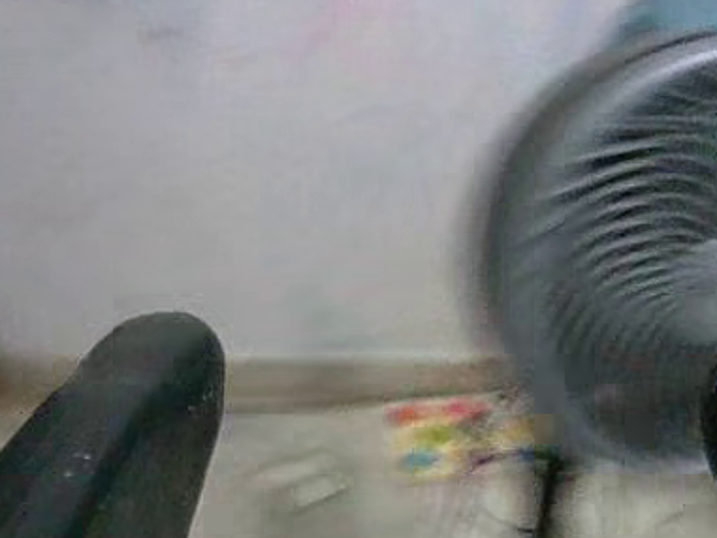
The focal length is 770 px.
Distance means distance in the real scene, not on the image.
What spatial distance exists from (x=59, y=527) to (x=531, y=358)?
371 millimetres

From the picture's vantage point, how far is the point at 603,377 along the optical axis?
428 mm

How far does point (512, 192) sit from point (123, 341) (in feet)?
1.124

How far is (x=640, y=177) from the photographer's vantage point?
390mm

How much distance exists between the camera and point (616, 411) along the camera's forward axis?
0.435 m

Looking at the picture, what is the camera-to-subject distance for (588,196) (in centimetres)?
38.8

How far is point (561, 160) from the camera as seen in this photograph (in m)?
0.381

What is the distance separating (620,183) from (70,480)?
0.368 m

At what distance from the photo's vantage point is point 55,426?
7.0 centimetres

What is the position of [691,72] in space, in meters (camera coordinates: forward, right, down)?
(0.381, 0.168, -0.099)

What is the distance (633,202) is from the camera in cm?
39.4

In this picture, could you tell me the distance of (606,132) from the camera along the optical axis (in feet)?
1.241

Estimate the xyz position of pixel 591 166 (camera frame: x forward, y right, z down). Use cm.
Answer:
(38.2, 11.8, -5.2)

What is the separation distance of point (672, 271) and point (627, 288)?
26mm

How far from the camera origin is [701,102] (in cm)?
38.7

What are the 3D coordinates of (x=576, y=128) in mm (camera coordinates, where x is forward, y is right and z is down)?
(383, 110, -70)
